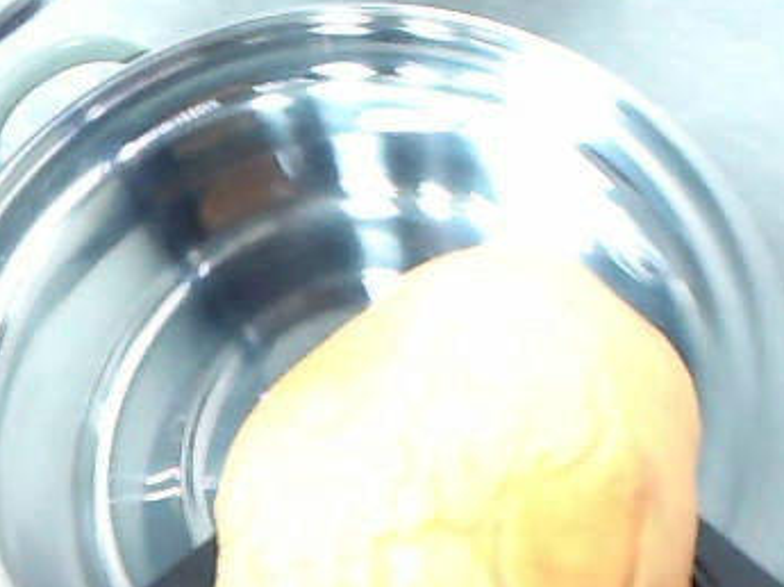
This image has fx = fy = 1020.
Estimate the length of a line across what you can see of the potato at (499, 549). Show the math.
True span ≈ 4.4 cm
Edge pixels: (219, 545), (694, 553)
Apparent span = √((694 - 219)² + (553 - 545)²) = 475 px
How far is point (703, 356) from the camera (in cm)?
28.8
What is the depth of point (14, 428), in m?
0.325
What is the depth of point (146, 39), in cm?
50.1
